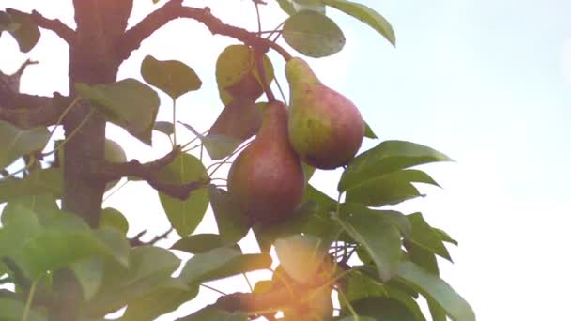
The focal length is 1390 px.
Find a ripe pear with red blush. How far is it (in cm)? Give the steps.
Location: (268, 172)
Endpoints: (263, 224), (275, 101)
Apparent size = sqrt((275 - 263)**2 + (224 - 101)**2) = 124 px
True size ~ 10.3 cm
Depth = focal length * true size / apparent size = 1390 * 10.3 / 124 = 115.5 cm
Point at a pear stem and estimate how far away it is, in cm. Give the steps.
Location: (263, 75)
Endpoints: (255, 50), (270, 101)
Apparent size = sqrt((270 - 255)**2 + (101 - 50)**2) = 53 px
True size ~ 4.9 cm
Depth = focal length * true size / apparent size = 1390 * 4.9 / 53 = 128.5 cm
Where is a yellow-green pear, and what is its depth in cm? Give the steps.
Location: (321, 119)
Endpoints: (291, 58), (343, 164)
Apparent size = sqrt((343 - 291)**2 + (164 - 58)**2) = 118 px
True size ~ 9.8 cm
Depth = focal length * true size / apparent size = 1390 * 9.8 / 118 = 115.4 cm
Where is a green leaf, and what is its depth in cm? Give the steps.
Location: (387, 161)
Endpoints: (342, 175), (447, 156)
Apparent size = sqrt((447 - 342)**2 + (175 - 156)**2) = 107 px
True size ~ 8.5 cm
Depth = focal length * true size / apparent size = 1390 * 8.5 / 107 = 110.4 cm
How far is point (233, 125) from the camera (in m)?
1.222
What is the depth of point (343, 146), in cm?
114.8
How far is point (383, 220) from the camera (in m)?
1.099
